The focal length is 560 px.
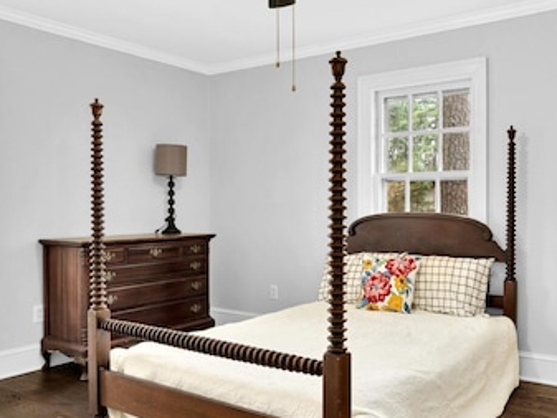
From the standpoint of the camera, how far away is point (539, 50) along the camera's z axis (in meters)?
3.60

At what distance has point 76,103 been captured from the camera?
14.9 ft

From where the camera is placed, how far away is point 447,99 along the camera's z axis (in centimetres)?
410

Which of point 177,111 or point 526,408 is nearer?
point 526,408

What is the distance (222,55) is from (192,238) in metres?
1.69

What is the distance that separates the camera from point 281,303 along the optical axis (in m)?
4.99

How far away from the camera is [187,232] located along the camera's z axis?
210 inches

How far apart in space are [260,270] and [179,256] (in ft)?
2.74

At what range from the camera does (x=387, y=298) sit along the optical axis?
3.60m

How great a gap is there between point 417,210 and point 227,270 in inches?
79.6

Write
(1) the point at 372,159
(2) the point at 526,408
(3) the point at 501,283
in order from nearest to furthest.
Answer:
(2) the point at 526,408, (3) the point at 501,283, (1) the point at 372,159

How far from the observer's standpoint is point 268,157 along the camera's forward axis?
508 centimetres

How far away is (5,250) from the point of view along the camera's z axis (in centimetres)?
413

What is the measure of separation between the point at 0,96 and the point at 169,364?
2544 millimetres

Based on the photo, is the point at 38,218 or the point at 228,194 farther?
the point at 228,194

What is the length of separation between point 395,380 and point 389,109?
2.65m

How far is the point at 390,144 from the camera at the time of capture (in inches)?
174

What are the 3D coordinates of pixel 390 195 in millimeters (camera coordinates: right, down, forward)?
(900, -103, 4399)

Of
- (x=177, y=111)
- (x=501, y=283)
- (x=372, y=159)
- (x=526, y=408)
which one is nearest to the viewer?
(x=526, y=408)

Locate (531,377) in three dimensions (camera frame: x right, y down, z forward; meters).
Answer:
(1.71, 1.14, 3.59)

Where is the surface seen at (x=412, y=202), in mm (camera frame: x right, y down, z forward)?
(1043, -50, 4267)

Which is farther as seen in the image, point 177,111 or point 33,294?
point 177,111

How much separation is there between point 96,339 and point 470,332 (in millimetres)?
1994
